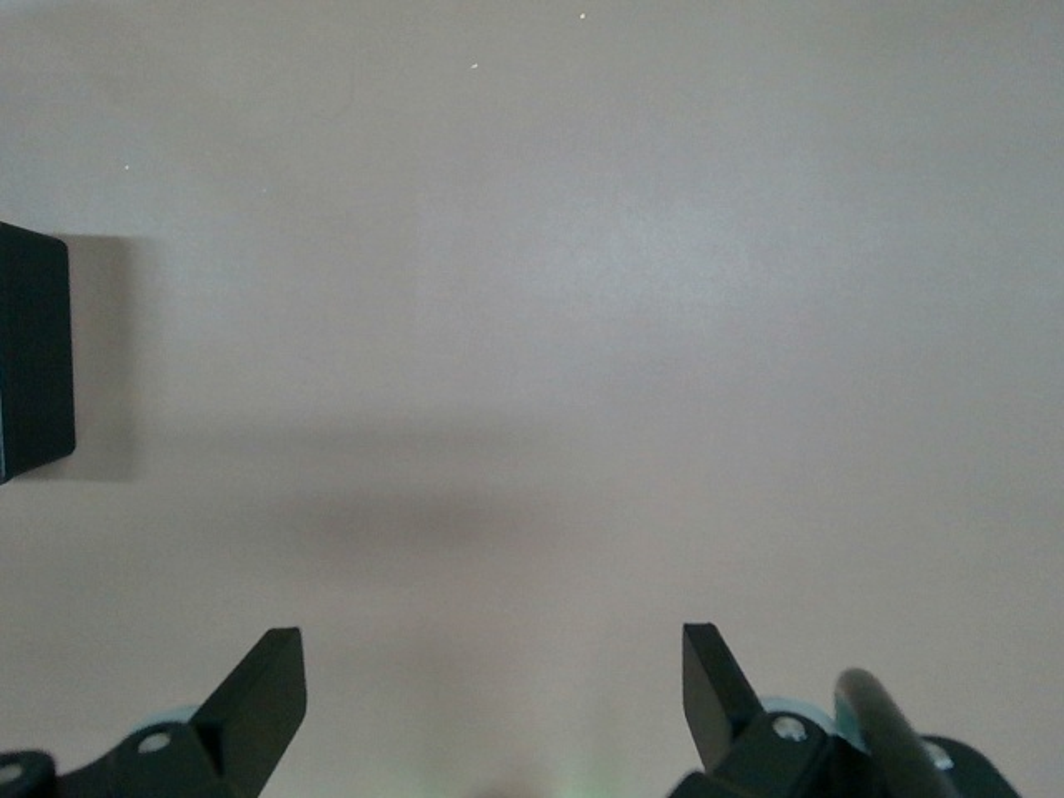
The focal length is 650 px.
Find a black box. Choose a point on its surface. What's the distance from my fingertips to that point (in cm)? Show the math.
Where the fingertips would meet: at (493, 635), depth ≈ 16.4 cm
Black box: at (35, 270), depth ≈ 59.8 cm
Forward = object depth − fingertip depth = 59.8 − 16.4 = 43.4 cm
Right of the fingertips ≈ -45.9 cm
Down from the fingertips ≈ -18.3 cm
Distance = √(forward² + right² + down²) = √(43.4² + (-45.9)² + (-18.3)²) = 65.8 cm
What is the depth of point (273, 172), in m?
0.642
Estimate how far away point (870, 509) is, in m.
0.671
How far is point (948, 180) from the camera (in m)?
0.631
